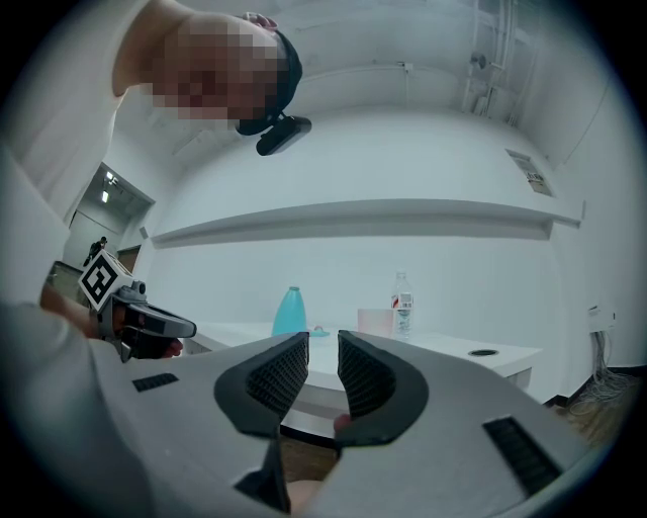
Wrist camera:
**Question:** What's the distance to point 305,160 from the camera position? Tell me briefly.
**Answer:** The z-distance from the camera to point 305,160 is 118.0 centimetres.

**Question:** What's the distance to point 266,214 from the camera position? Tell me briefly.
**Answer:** The z-distance from the camera to point 266,214 is 112.9 centimetres.

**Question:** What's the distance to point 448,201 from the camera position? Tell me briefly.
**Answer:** The z-distance from the camera to point 448,201 is 74.8 centimetres.

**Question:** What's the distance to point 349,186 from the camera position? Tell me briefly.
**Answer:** The z-distance from the camera to point 349,186 is 94.6 centimetres.

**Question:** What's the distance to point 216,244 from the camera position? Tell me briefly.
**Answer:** The z-distance from the camera to point 216,244 is 135.1 centimetres.

